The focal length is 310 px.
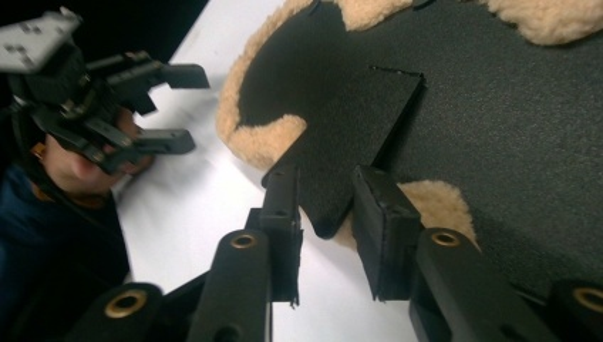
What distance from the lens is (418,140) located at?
0.320 feet

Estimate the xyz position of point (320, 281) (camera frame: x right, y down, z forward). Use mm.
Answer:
(9, 50, 140)

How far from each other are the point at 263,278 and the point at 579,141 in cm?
7.9

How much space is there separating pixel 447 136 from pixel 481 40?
4.8 cm

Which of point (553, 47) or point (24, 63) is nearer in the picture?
point (553, 47)

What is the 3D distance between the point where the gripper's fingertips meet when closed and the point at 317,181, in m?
0.006

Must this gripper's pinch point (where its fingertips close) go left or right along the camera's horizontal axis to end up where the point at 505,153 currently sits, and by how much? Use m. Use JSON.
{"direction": "right", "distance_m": 0.045}

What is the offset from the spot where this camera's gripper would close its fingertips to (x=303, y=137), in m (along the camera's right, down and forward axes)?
(-0.007, -0.024, 0.027)

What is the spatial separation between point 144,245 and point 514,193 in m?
0.278

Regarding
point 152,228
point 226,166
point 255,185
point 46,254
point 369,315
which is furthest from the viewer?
point 46,254

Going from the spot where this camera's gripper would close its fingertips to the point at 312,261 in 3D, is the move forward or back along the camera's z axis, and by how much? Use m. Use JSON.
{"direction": "forward", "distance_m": 0.035}

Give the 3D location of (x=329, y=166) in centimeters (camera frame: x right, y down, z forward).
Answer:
(1.1, -0.2, 11.6)

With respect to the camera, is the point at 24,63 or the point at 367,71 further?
the point at 24,63

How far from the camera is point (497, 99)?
8.7 cm

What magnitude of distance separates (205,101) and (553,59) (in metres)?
0.282

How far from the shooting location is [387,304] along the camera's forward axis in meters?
0.117

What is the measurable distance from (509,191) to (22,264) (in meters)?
0.445

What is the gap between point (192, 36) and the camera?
42.7cm

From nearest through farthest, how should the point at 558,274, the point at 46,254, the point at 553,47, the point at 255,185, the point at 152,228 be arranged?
the point at 558,274 → the point at 553,47 → the point at 255,185 → the point at 152,228 → the point at 46,254

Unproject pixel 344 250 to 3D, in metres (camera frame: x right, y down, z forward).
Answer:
(0.020, 0.035, 0.139)

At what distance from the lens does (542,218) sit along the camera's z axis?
0.235ft

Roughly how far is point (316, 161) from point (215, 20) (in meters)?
0.348

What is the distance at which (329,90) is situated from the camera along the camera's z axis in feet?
0.496

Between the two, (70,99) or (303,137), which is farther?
(70,99)

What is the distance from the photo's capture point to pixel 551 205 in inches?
2.81

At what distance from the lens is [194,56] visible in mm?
390

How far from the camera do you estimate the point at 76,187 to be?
297mm
